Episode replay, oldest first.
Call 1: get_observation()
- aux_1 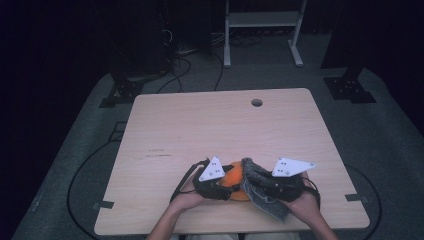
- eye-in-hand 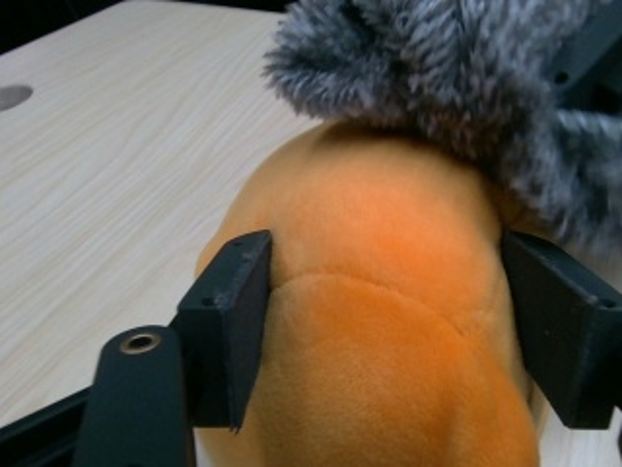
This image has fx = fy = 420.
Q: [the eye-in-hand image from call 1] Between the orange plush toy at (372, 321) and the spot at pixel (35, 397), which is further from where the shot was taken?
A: the spot at pixel (35, 397)
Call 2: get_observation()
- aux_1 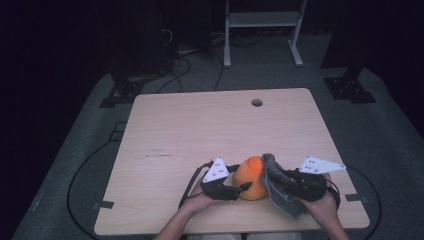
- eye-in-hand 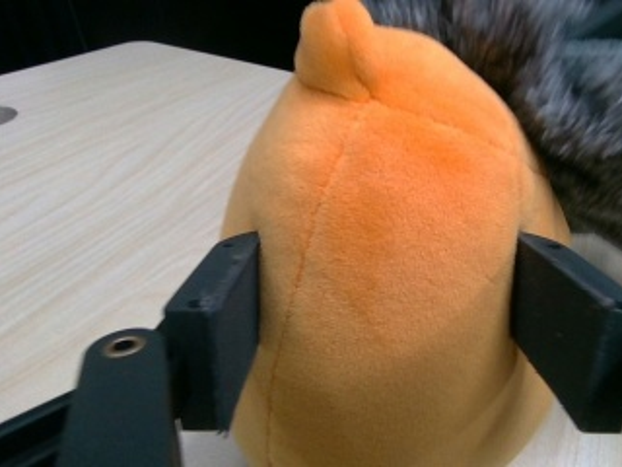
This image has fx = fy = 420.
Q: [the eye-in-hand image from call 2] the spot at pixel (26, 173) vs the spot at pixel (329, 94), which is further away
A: the spot at pixel (26, 173)
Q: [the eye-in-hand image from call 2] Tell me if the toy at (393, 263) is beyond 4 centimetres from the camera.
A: yes
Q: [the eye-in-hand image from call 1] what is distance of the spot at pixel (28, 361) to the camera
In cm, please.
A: 20.0 centimetres
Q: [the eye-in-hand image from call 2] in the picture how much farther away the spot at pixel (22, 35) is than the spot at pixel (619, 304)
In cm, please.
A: 153.0 centimetres
